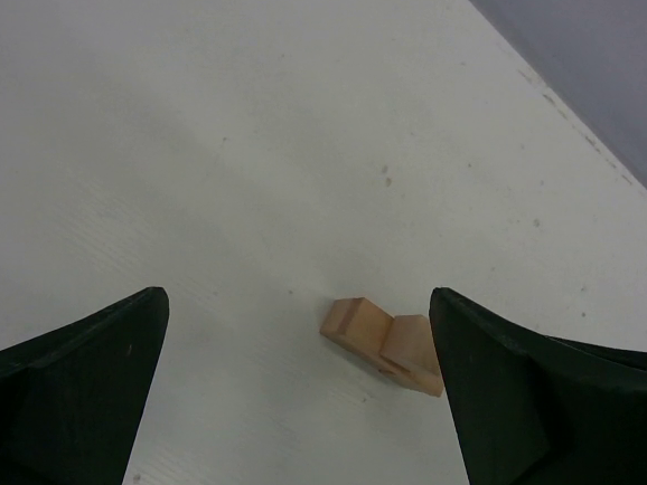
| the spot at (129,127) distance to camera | 29.7cm |
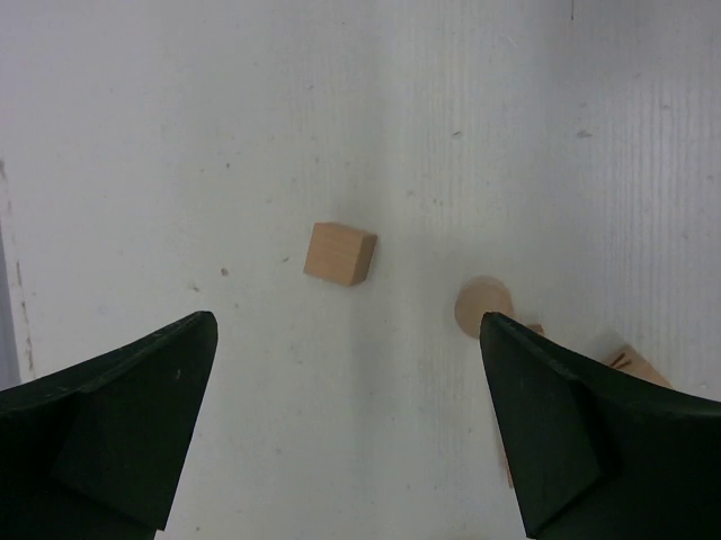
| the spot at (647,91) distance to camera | 22.8cm |
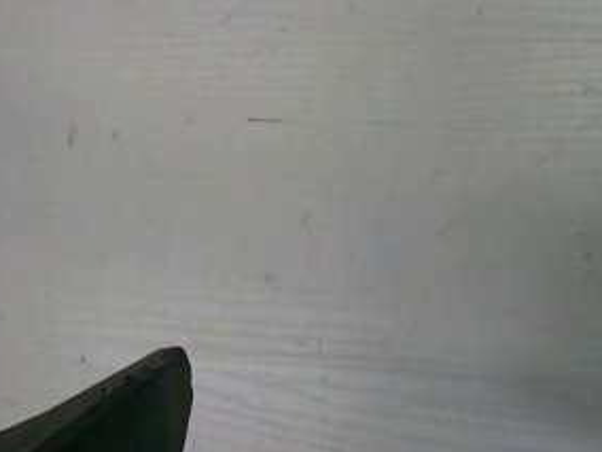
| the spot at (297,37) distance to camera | 23.3cm |
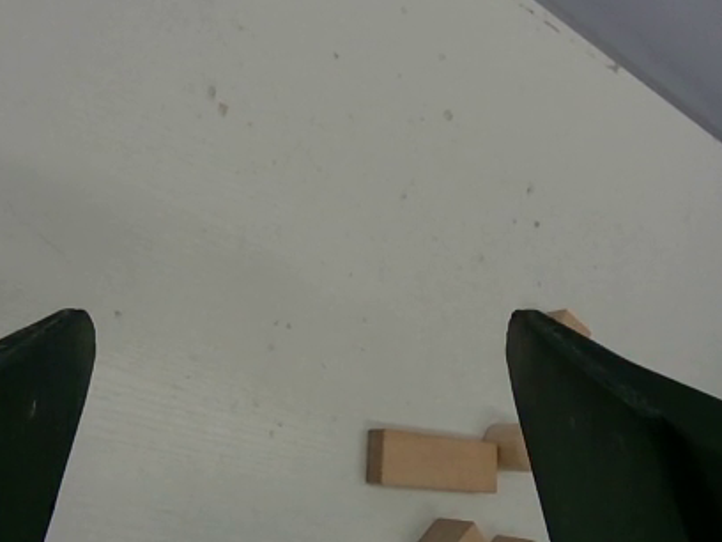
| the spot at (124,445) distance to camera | 31.9cm |
